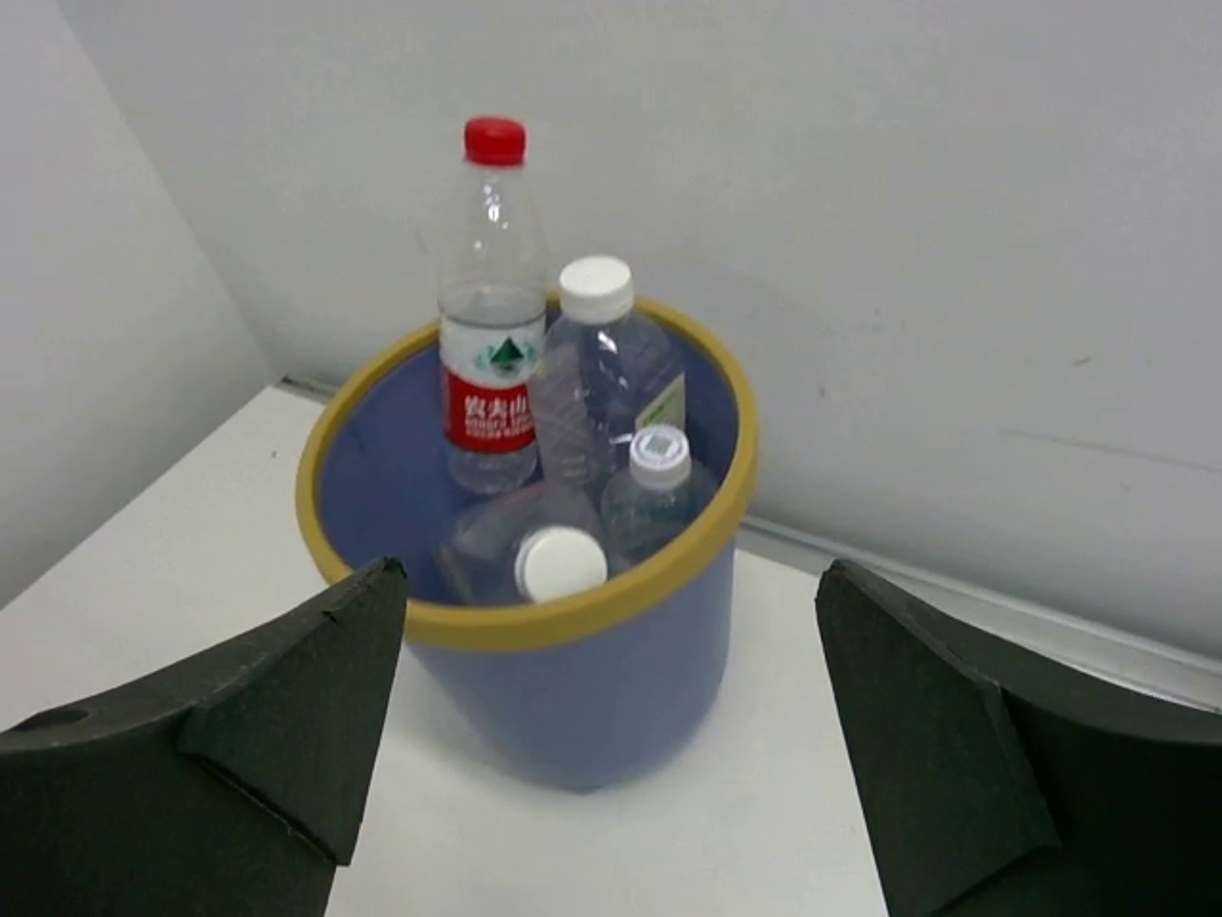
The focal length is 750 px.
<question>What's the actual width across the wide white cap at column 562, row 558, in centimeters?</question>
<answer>roughly 4.0 centimeters</answer>
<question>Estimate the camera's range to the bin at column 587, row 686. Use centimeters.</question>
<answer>roughly 39.3 centimeters</answer>
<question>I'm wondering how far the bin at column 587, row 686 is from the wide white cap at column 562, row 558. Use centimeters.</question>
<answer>roughly 9.3 centimeters</answer>
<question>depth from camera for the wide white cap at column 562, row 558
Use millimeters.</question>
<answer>roughly 337 millimeters</answer>
